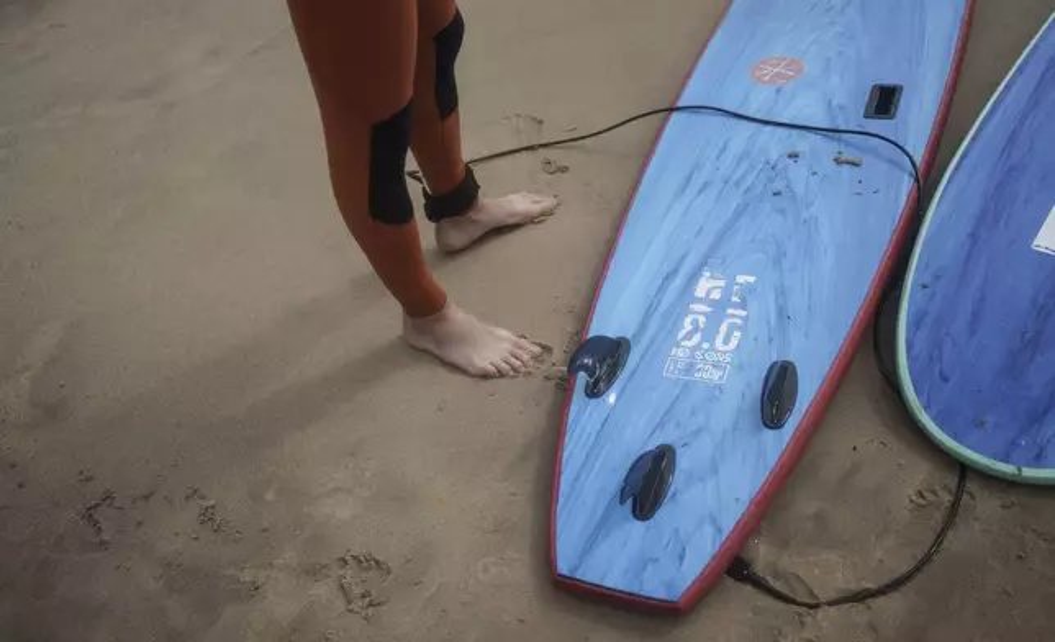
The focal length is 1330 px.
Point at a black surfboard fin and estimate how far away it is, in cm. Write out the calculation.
Location: (778, 393)
Edges: (772, 428), (785, 361)
Apparent size = √((785 − 772)² + (428 − 361)²) = 68 px
Physical size ≈ 12.0 cm
Distance = focal length × physical size ÷ apparent size = 1330 × 12.0 ÷ 68 = 234.7 cm
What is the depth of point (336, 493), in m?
2.464
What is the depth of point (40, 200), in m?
3.288
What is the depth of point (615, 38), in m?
3.332
